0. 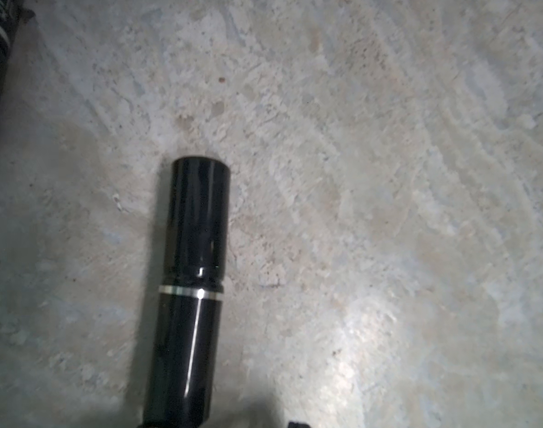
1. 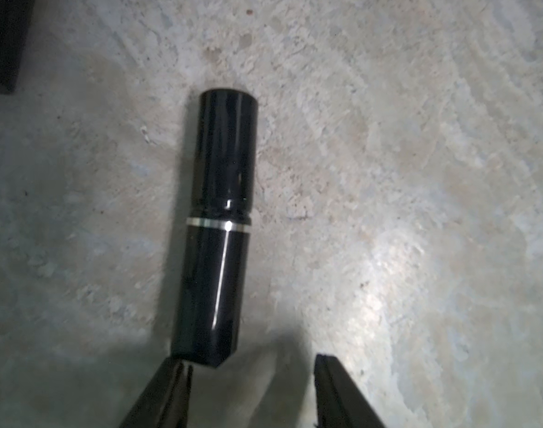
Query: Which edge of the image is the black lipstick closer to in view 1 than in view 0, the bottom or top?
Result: top
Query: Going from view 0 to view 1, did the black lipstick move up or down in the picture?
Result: up
